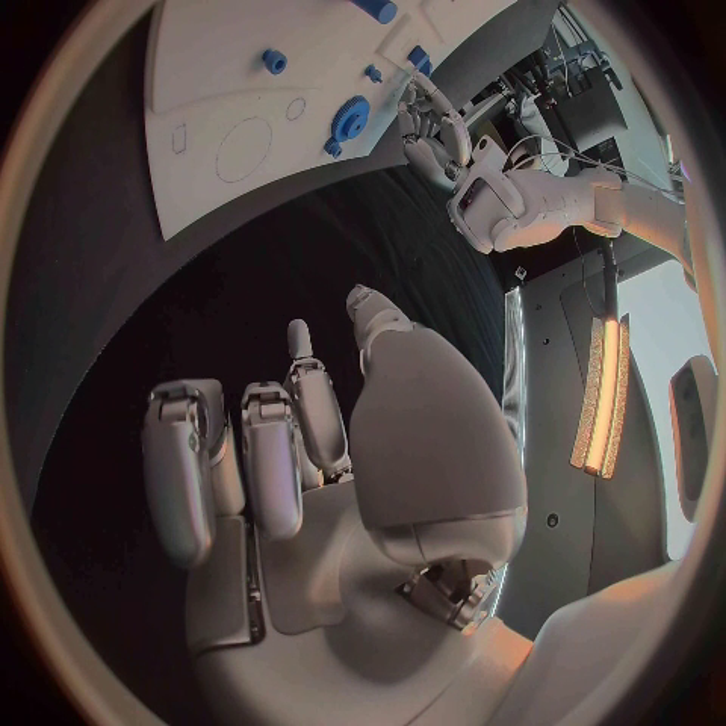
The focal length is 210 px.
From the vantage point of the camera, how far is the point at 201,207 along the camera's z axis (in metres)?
0.153

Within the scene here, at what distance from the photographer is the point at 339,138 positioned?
217 millimetres

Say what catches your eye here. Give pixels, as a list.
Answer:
- disc (350, 123)
